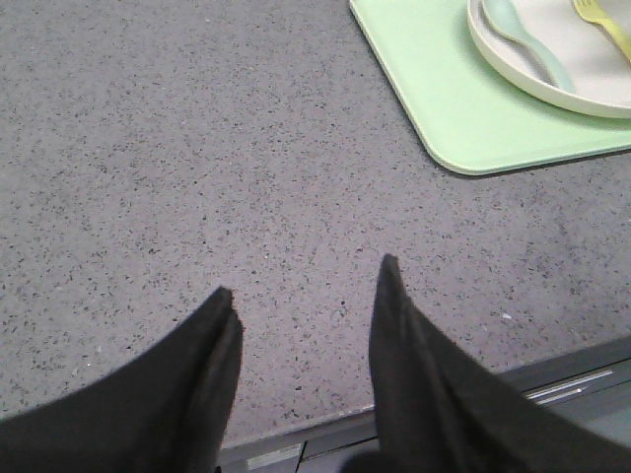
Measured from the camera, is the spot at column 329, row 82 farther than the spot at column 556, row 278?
Yes
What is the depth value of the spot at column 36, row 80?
396 mm
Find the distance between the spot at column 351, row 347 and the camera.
285 mm
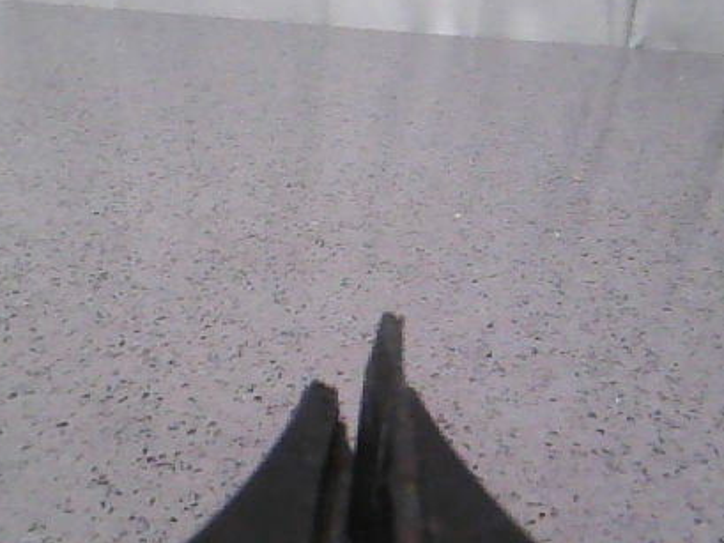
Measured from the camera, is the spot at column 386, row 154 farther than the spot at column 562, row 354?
Yes
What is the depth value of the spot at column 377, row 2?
717 mm
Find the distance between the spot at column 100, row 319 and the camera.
289 mm
